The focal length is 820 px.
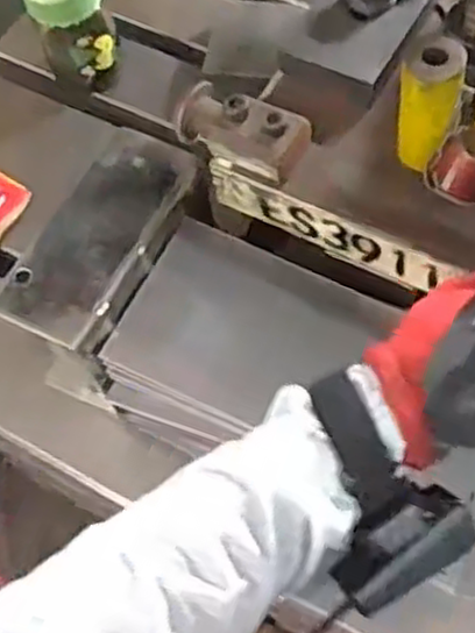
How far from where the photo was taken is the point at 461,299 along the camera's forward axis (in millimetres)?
400

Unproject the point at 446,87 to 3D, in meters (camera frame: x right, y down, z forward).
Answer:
(0.133, -0.145, 0.495)

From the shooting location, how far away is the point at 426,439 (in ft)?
1.303

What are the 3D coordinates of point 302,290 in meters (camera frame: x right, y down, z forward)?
(0.048, -0.020, 0.594)

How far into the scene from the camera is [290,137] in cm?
55.3

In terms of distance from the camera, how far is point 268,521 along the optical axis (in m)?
0.368

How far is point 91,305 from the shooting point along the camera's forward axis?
554mm

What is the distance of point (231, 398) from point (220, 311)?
6.3 centimetres

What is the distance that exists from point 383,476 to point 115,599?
0.129 meters

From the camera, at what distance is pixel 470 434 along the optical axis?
41.7 cm

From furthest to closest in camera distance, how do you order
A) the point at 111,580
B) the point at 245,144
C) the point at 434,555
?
the point at 245,144, the point at 434,555, the point at 111,580

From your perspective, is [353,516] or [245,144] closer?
[353,516]

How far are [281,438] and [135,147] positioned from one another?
0.981 feet

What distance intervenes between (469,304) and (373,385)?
0.063 metres

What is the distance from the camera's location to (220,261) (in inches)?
23.16

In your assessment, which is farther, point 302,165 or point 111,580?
point 302,165

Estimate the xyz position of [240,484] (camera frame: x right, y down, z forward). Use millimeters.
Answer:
(3, 75, 379)

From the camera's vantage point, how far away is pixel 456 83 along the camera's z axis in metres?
0.493

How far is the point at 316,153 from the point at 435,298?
19.6 centimetres

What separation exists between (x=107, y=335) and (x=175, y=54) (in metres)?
0.395

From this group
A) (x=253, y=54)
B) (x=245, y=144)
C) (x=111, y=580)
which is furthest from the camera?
(x=253, y=54)

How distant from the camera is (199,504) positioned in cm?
37.7
